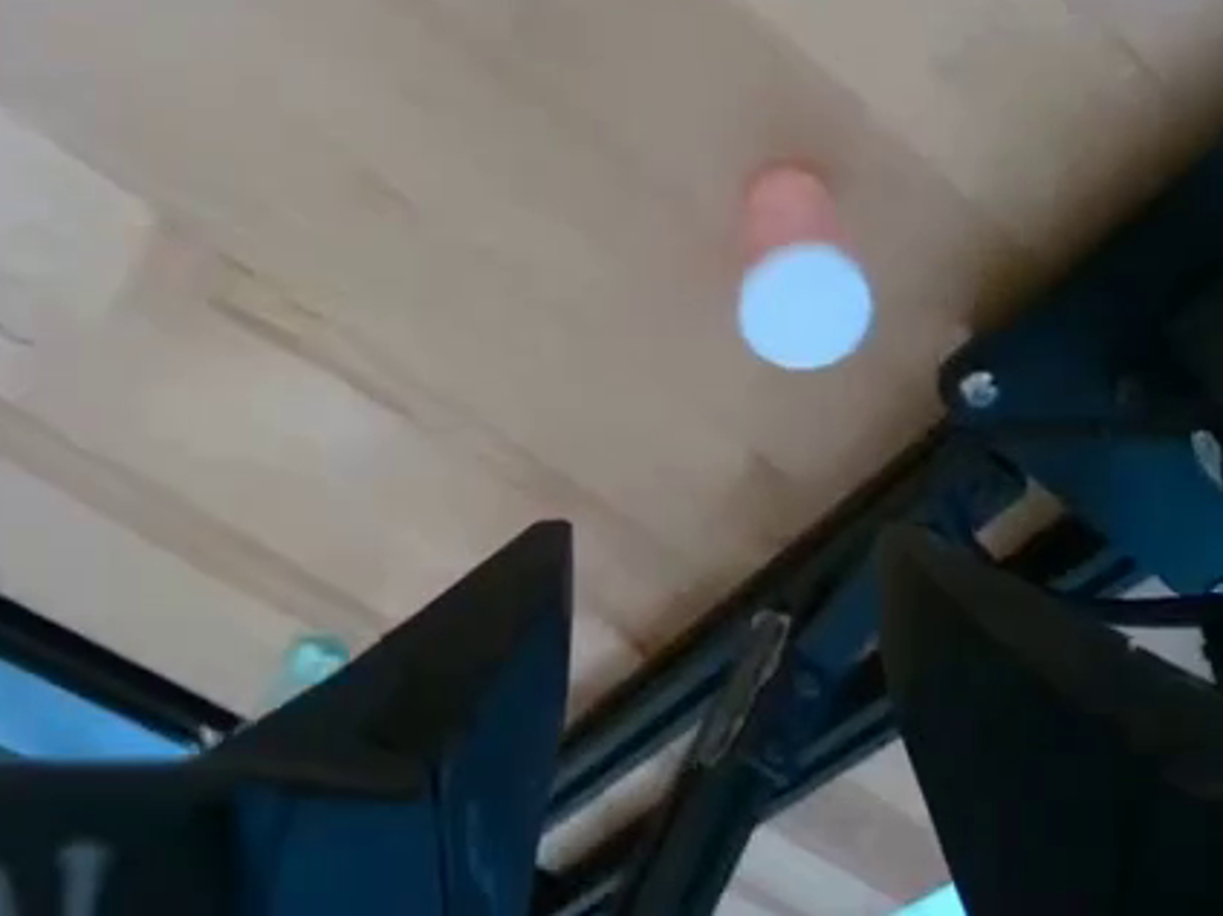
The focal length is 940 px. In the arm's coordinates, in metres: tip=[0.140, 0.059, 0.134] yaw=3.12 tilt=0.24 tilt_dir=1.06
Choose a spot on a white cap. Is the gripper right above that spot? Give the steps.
White cap: pixel (808, 307)
Where the gripper would land: (758, 147)
Offset right in the picture ≈ 0.011 m
Offset up in the picture ≈ -0.013 m
Picture right, in the arm's axes = (cos(yaw), sin(yaw)) = (cos(3.12), sin(3.12)) = (-1.000, 0.022)
Picture up, in the arm's axes = (-sin(yaw), cos(yaw)) = (-0.022, -1.000)
Move = offset right * picture right + offset up * picture up = 0.011 * (-1.000, 0.022) + (-0.013) * (-0.022, -1.000) = (-0.011, 0.013) m
Goal = tip + move = (0.140, 0.059) + (-0.011, 0.013) = (0.129, 0.072) m
Length of the move = sqrt((-0.011)^2 + 0.013^2) = 0.017 m
Lined up (within 0.02 m)? 0.017 < 0.02, so yes
